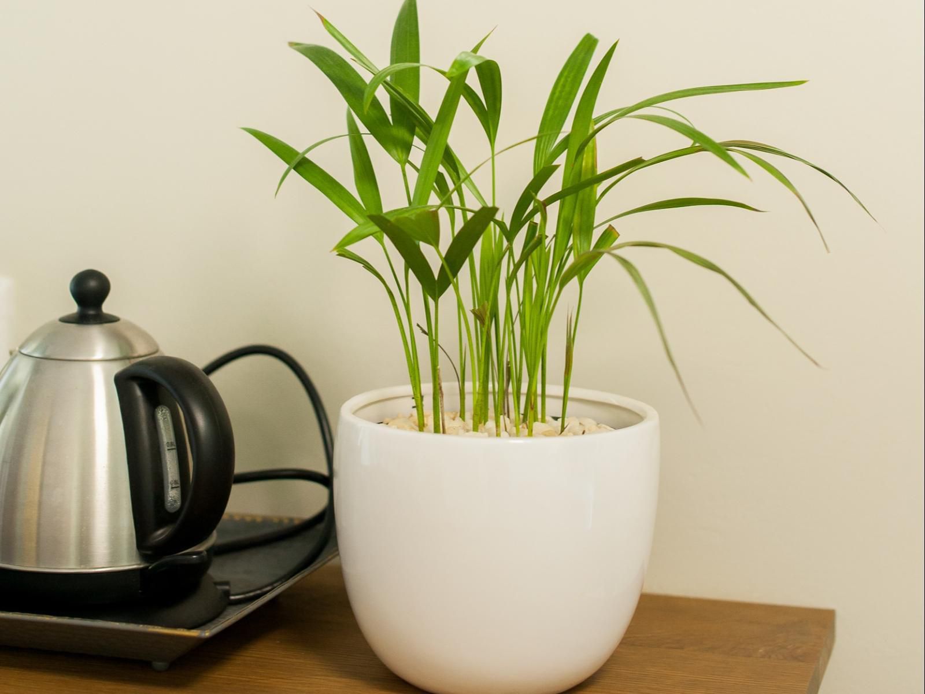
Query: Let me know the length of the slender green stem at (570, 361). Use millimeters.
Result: 88mm
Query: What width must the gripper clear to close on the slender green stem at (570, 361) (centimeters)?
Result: 0.3cm
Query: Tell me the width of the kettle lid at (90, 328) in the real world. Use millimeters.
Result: 76mm
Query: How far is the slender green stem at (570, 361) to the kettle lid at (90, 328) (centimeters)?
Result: 29.1cm
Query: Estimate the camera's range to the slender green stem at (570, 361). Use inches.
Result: 29.9in
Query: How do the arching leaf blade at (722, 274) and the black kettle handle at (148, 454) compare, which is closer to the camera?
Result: The arching leaf blade
